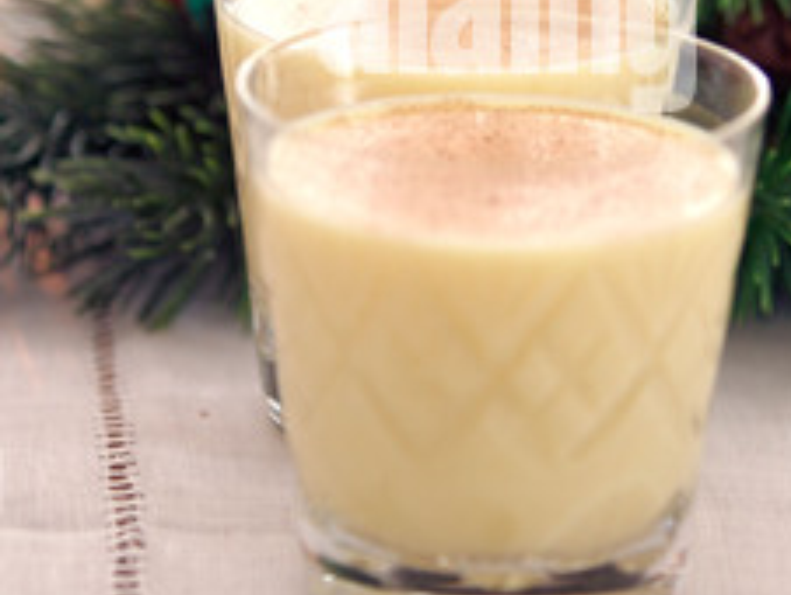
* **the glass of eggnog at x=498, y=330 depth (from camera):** 48 centimeters
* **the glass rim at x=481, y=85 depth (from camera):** 52 centimeters
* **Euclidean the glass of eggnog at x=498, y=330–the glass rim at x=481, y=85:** 6 centimeters
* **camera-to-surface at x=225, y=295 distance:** 61 centimeters
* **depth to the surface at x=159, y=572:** 52 centimeters
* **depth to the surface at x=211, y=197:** 60 centimeters
